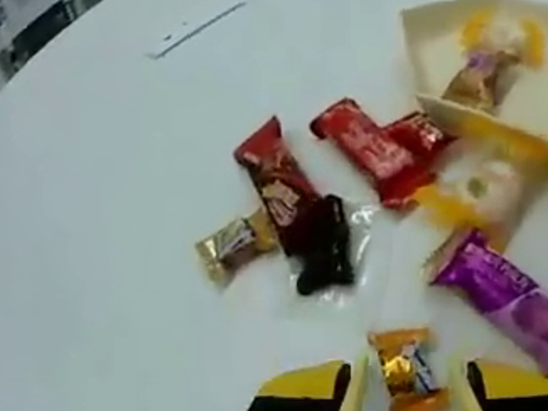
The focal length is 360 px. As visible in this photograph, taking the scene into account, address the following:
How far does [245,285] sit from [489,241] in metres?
0.127

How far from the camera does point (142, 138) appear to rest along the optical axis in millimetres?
288

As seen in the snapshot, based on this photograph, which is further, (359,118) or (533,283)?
(359,118)

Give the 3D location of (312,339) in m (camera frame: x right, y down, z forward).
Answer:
(0.015, 0.061, 0.157)

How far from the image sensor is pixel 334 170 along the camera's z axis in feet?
0.681

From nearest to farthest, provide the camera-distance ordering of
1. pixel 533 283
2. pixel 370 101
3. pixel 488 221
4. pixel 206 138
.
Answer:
pixel 533 283 < pixel 488 221 < pixel 370 101 < pixel 206 138

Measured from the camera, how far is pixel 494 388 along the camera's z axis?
0.069m

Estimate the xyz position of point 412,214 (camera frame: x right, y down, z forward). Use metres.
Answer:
(0.072, 0.005, 0.176)

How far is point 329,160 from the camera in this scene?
0.699ft

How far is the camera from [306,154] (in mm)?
222

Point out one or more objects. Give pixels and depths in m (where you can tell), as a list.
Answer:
- dark red bar [274, 170]: 0.198 m
- small orange sweet [407, 374]: 0.123 m
- bench [58, 201]
- small gold sweet [230, 245]: 0.188 m
- yellow packet [479, 192]: 0.149 m
- purple bar [513, 310]: 0.118 m

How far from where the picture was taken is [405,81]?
9.45 inches

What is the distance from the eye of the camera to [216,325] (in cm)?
17.5

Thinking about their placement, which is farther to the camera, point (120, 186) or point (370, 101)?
point (120, 186)

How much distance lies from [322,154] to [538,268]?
142 millimetres

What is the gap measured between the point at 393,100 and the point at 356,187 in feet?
0.264

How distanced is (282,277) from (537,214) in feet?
0.462

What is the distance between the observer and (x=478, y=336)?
131 millimetres
